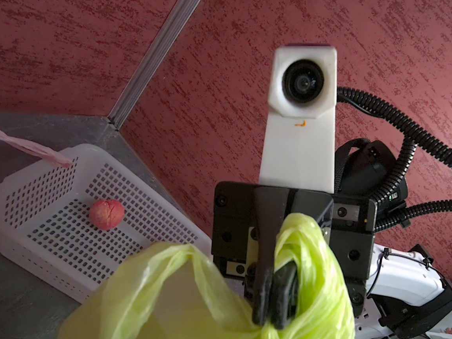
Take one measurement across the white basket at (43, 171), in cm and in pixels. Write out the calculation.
Physical size ~ 24.9 cm
Edges: (50, 284), (137, 175)
Size in the image = sqrt((137 - 50)**2 + (284 - 175)**2) = 139 px
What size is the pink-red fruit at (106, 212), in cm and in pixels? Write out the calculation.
Physical size ~ 5.8 cm
Edges: (106, 200), (106, 230)
Size in the image = 230 - 200 = 30 px
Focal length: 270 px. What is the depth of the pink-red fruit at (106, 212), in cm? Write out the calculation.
Distance = focal length * physical size / size in the image = 270 * 5.8 / 30 = 52.2 cm
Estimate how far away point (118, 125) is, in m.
0.868
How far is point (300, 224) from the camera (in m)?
0.105
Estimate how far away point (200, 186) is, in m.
0.857
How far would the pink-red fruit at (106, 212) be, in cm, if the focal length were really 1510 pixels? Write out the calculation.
Distance = focal length * physical size / size in the image = 1510 * 5.8 / 30 = 291.9 cm
